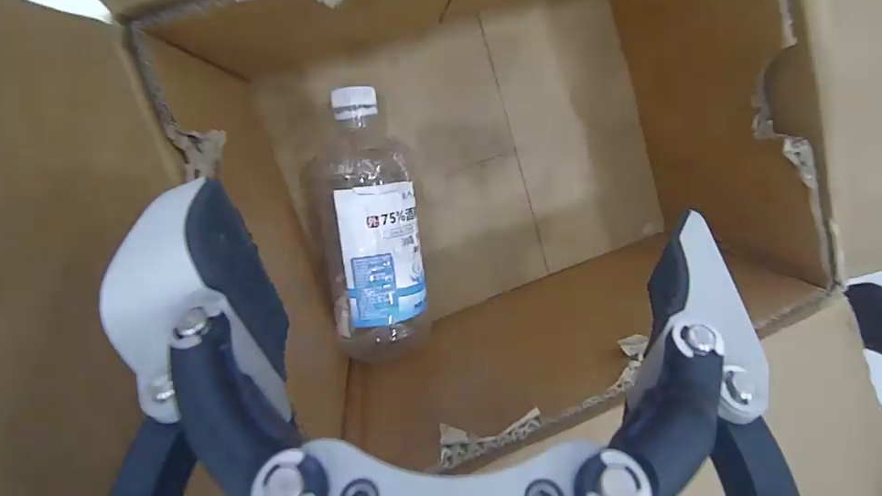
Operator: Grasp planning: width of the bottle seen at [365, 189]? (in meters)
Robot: ~0.064 m.
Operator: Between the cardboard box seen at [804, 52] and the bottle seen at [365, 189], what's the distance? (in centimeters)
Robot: ~25.9 cm.
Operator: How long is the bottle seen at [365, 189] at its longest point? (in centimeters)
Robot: ~18.4 cm.
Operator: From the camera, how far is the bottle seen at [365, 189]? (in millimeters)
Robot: ~281 mm.
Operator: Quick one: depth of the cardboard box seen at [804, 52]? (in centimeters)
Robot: ~22.1 cm.
